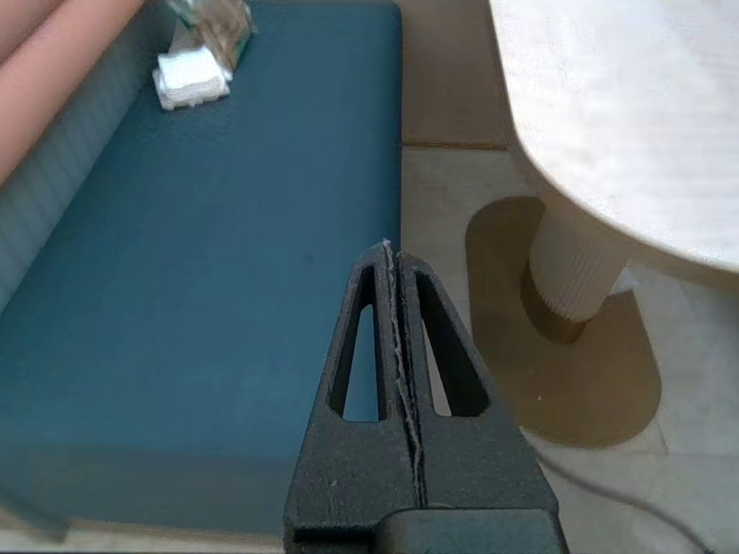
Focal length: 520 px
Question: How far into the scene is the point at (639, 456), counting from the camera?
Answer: 102.9 centimeters

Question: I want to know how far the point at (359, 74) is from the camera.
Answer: 104.3 centimeters

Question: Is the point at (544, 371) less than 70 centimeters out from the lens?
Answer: no

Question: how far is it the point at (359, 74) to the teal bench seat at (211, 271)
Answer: 55.8 centimeters

